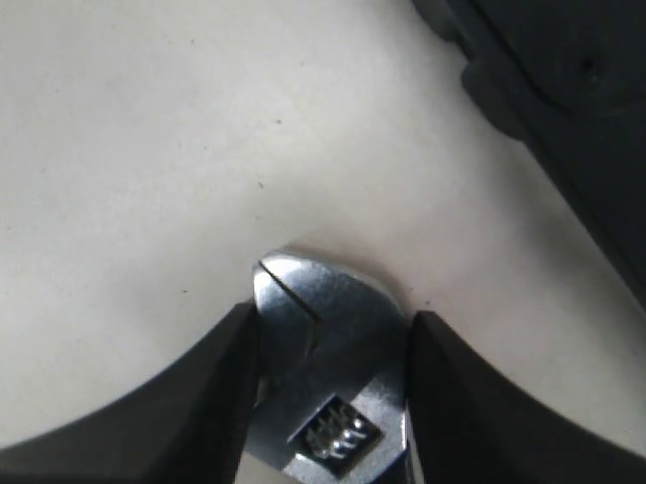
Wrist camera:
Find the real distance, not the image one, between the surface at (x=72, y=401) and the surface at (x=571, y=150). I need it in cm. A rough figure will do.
roughly 13 cm
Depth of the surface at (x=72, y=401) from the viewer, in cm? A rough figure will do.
roughly 12 cm
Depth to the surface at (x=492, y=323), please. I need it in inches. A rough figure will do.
roughly 5 in
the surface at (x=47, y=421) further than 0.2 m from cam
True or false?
false
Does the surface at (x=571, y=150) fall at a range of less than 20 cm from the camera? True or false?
true
